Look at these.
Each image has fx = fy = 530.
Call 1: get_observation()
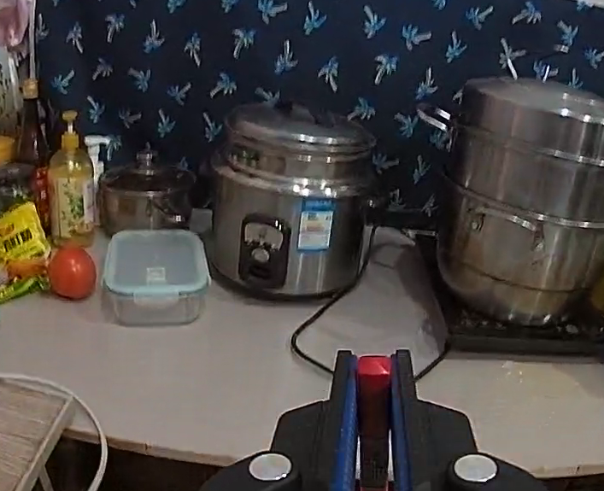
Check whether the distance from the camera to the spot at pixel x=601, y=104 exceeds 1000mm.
no
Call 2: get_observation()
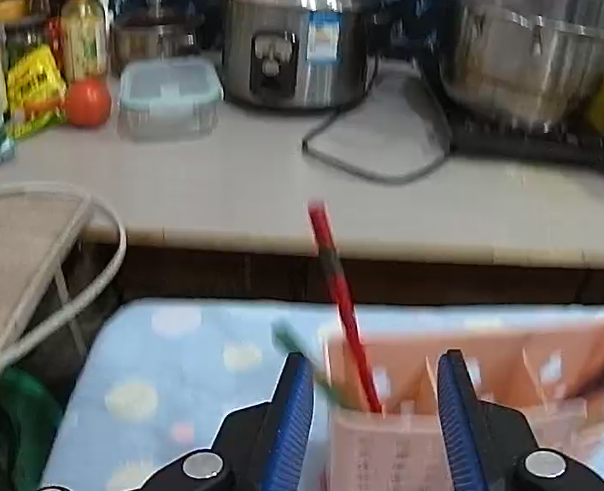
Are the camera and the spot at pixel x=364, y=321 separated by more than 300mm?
yes
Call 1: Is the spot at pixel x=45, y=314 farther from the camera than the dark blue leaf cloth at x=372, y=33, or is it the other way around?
the dark blue leaf cloth at x=372, y=33
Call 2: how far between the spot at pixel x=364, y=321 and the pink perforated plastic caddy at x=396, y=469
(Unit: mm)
around 236mm
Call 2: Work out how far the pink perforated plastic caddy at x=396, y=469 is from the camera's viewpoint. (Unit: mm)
around 269mm
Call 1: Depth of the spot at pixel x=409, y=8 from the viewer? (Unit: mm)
around 856mm
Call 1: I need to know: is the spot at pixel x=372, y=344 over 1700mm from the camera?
no
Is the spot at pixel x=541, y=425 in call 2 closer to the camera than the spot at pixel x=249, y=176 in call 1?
yes
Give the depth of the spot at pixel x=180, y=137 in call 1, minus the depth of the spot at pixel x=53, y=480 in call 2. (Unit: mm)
673mm
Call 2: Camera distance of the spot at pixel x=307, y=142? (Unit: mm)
around 731mm
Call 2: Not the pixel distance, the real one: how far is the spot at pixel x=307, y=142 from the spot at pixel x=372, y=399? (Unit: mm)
around 497mm
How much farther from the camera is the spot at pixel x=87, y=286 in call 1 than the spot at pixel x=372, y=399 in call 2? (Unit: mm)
433mm
